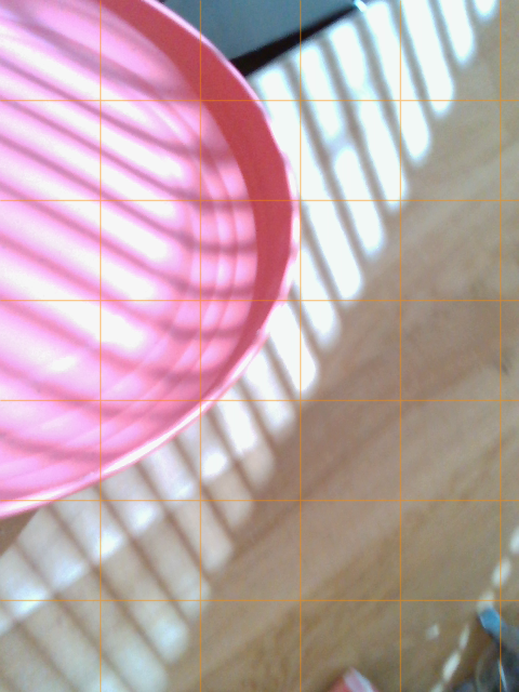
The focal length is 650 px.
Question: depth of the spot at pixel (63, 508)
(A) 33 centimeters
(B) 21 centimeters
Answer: A

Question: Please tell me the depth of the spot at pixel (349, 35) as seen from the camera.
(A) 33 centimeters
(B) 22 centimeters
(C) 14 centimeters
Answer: A

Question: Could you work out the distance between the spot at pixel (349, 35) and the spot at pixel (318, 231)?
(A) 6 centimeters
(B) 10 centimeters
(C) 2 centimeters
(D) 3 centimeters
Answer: B

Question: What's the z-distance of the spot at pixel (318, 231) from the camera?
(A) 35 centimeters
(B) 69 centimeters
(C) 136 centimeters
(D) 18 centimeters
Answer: A

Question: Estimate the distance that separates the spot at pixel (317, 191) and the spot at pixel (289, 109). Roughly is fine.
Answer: 4 centimeters

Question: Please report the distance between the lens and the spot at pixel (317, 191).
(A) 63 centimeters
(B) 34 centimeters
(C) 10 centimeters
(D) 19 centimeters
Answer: B

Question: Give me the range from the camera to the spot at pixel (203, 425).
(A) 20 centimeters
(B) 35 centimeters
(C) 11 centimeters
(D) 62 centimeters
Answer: B

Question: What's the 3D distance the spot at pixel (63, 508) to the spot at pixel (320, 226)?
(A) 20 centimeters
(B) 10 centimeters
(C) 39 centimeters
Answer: A

